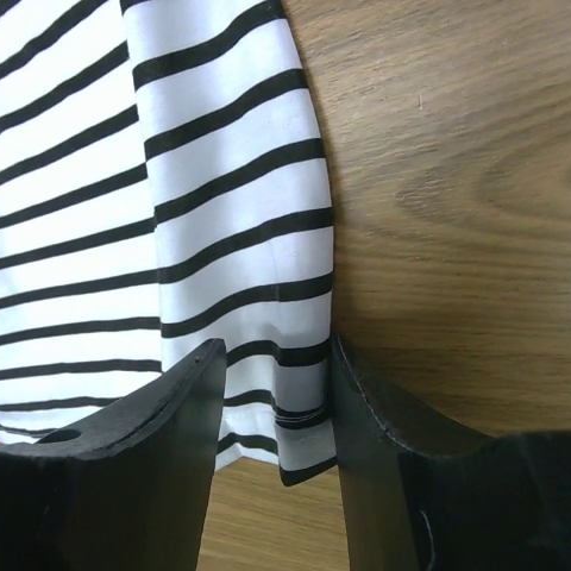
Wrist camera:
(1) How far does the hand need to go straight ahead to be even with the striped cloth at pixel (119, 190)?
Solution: Approx. 4.2 cm.
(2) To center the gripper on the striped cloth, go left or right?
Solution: Left.
